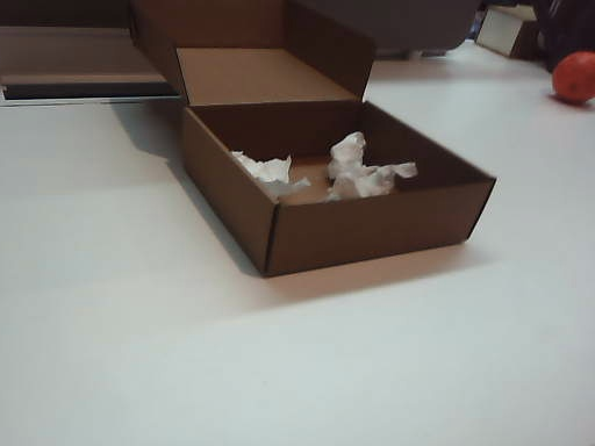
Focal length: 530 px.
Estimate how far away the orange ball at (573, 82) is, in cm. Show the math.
Actual size ≈ 7.9 cm
Edges: (573, 52), (573, 105)
Size in pixels = 105 − 52 = 53 px
Distance from the camera = focal length × actual size / size in pixels = 530 × 7.9 / 53 = 79.0 cm
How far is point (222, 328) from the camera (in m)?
0.35
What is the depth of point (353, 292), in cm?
39.4
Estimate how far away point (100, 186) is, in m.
0.47
